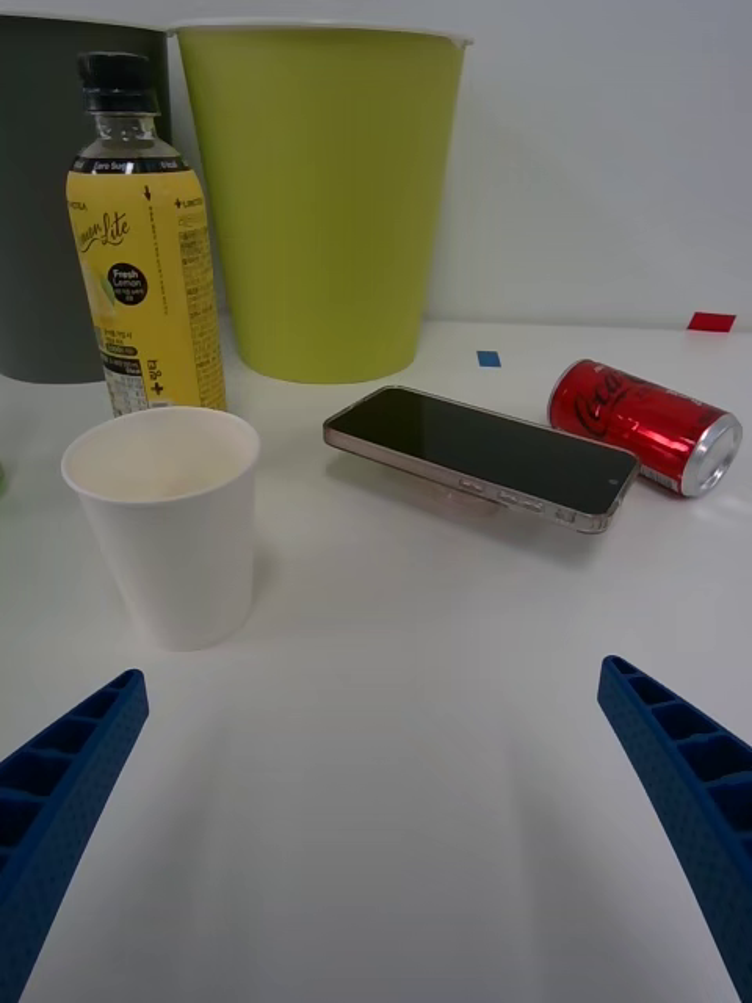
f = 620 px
Is it true that the red can at column 690, row 447 is anywhere but the right half of the image?
no
After mirroring the image left-to-right, would the red can at column 690, row 447 sit to the right or left of the yellow bottle at column 140, row 228?
left
In the picture, is moving to the yellow bottle at column 140, row 228 from the centre a move towards or away from the right edge?
away from
After a horizontal flip (left swapped with right), which half of the image would the white paper cup at column 173, row 513 be in, right or left?
right
